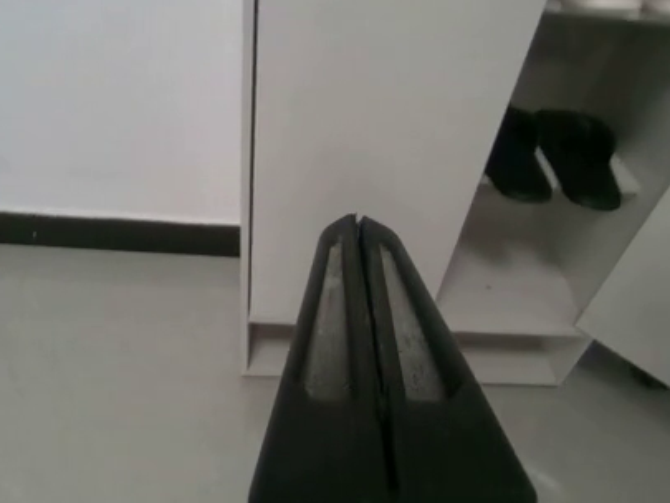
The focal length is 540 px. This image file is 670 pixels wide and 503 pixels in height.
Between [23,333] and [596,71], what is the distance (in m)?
0.925

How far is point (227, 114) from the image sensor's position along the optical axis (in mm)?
783

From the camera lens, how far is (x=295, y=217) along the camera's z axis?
1.881 ft

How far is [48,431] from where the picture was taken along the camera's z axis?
2.289 ft

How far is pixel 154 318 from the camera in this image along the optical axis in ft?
2.754

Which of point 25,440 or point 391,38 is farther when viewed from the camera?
point 25,440

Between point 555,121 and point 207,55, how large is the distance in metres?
0.477

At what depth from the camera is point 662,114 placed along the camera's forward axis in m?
0.643

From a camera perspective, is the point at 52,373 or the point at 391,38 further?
the point at 52,373

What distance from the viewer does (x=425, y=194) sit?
1.880 feet

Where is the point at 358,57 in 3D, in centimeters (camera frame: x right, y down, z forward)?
(1.9, -16.6, 46.3)

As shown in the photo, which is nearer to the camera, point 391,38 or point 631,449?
point 391,38

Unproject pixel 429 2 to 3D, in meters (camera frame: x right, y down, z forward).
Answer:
(0.076, -0.201, 0.439)

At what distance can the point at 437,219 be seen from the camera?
59.8 centimetres

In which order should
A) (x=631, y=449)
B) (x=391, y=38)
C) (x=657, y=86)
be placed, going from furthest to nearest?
(x=631, y=449)
(x=657, y=86)
(x=391, y=38)

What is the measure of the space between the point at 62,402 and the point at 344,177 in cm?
51.5

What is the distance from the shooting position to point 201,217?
0.903 m

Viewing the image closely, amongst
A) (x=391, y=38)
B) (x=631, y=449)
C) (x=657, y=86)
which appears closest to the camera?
(x=391, y=38)

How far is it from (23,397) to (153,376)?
0.175 m

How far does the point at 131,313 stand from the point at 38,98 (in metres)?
0.343

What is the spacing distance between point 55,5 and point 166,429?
0.571 meters

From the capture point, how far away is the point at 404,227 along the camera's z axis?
1.962 ft

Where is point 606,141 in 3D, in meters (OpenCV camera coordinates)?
(0.342, -0.139, 0.694)
